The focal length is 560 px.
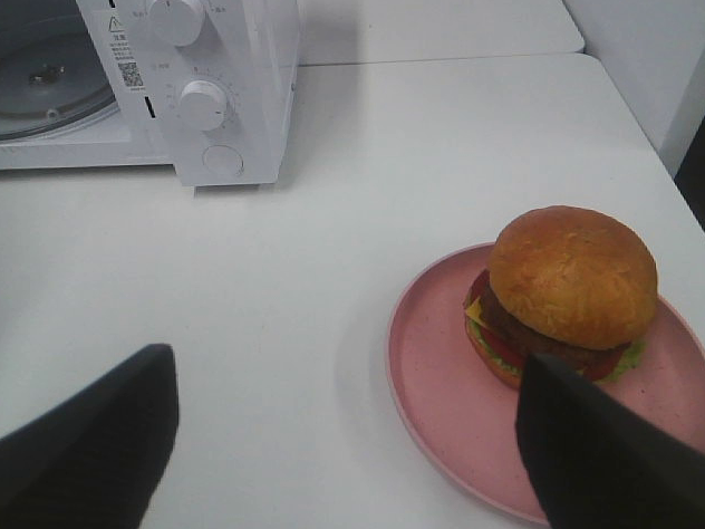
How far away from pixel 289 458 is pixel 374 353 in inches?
3.62

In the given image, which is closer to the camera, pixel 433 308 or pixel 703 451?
pixel 703 451

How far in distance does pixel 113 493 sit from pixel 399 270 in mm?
373

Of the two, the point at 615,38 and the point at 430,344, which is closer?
the point at 430,344

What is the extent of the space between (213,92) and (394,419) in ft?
0.93

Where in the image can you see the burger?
(569, 280)

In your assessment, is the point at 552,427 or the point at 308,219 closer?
the point at 552,427

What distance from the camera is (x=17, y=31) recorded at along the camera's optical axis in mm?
663

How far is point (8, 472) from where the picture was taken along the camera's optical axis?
0.07m

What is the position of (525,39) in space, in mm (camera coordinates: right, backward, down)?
(216, -688, -280)

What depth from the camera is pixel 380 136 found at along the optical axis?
1.893 feet

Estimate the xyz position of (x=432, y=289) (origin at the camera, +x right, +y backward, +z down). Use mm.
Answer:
(59, -414, 19)

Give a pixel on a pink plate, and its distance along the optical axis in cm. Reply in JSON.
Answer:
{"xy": [441, 386], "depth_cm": 37.2}

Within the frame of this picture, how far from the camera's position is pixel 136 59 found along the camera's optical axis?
0.43 metres

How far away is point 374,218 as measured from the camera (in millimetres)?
496

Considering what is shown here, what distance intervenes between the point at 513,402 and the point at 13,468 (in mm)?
332

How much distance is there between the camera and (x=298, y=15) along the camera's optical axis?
67.0 cm

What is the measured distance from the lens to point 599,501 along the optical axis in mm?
93

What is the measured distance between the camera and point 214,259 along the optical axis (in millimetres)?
477
